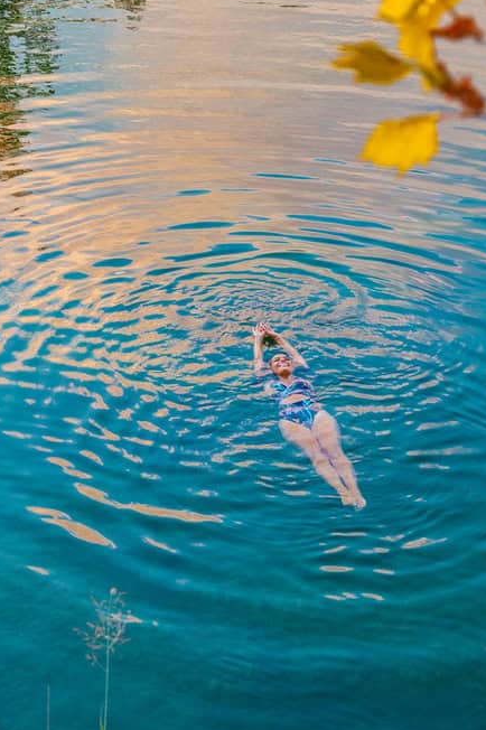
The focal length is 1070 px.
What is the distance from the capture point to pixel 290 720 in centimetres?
539

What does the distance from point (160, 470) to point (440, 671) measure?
240cm

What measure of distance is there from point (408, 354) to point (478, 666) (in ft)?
10.5

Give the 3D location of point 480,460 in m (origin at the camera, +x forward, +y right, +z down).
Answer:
(7.24, 1.61, 0.65)

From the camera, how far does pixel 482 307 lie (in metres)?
8.98

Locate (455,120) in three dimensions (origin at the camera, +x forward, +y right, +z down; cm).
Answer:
(1298, 258, -297)

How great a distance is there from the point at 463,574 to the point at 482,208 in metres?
5.49

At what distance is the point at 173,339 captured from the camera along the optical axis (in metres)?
8.60

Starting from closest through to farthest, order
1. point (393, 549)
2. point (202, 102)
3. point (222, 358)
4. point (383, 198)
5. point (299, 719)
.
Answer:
point (299, 719) < point (393, 549) < point (222, 358) < point (383, 198) < point (202, 102)

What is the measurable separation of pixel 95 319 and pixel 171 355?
2.73 ft

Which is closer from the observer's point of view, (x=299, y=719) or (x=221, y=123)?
(x=299, y=719)

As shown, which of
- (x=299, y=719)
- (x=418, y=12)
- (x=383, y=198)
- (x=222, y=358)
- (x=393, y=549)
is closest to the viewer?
(x=418, y=12)

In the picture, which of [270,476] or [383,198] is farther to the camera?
[383,198]

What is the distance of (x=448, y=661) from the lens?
5.72 meters

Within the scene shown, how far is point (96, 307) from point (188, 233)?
65.2 inches

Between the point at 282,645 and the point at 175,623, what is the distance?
61 cm

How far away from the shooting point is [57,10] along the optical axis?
56.6 feet

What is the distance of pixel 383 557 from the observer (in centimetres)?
647

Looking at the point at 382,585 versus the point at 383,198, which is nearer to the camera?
the point at 382,585

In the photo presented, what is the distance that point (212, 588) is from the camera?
6.22 meters

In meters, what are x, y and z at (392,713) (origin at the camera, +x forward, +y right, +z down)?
(5.41, 0.76, 1.77)

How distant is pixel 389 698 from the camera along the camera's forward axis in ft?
18.1

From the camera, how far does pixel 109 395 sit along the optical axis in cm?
788
